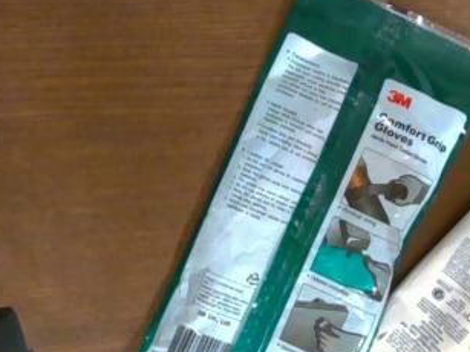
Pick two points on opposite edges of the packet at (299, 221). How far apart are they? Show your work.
True size ≈ 12.3 cm
Endpoints: (218, 184), (394, 265)
Apparent size = √((394 - 218)² + (265 - 184)²) = 194 px
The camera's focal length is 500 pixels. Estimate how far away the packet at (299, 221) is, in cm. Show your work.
Distance from the camera = focal length × true size / apparent size = 500 × 12.3 / 194 = 31.7 cm
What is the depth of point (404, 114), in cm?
31.8
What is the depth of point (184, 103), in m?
0.318
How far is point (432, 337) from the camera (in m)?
0.311
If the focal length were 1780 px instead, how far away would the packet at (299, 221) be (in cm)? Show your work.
Distance from the camera = focal length × true size / apparent size = 1780 × 12.3 / 194 = 112.9 cm
